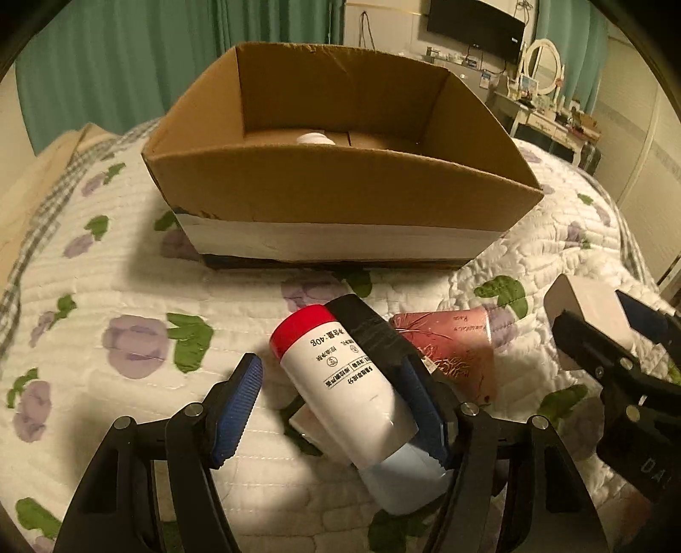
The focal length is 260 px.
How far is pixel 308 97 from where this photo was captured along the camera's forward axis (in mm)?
216

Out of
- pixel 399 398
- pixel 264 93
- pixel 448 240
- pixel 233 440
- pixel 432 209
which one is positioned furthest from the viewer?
pixel 264 93

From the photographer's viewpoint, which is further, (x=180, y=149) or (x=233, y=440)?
(x=180, y=149)

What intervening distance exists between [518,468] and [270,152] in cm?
14.6

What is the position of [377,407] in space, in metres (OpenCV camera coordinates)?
(0.019, 0.046, 0.095)

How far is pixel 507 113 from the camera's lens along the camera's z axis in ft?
3.797

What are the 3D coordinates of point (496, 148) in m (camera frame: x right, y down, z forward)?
(0.127, -0.108, 0.148)

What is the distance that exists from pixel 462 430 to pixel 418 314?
10.5 cm

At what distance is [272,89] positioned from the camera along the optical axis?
0.202m

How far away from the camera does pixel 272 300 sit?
166mm

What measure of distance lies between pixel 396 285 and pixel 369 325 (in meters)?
0.060

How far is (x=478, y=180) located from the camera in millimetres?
106

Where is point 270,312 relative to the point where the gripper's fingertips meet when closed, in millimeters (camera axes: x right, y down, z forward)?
(-37, -21, 30)

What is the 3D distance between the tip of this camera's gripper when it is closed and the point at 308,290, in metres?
0.057

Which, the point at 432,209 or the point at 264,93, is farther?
the point at 264,93

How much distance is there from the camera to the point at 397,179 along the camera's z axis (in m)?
0.108

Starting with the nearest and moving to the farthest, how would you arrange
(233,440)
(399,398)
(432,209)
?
(233,440) < (399,398) < (432,209)

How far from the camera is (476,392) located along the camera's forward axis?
136mm

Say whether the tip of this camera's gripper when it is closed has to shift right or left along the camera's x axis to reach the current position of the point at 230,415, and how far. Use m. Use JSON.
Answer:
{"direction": "left", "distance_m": 0.033}

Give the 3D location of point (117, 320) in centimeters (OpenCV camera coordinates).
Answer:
(-13.0, 1.8, 12.0)

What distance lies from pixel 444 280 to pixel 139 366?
218mm

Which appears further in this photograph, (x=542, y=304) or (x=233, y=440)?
(x=542, y=304)

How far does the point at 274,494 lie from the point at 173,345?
95 mm

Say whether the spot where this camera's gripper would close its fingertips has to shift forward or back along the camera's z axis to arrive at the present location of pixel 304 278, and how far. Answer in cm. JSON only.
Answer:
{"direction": "forward", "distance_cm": 4.7}

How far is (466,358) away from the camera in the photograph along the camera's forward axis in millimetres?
148

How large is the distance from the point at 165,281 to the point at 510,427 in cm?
20.9

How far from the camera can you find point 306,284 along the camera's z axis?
176 millimetres
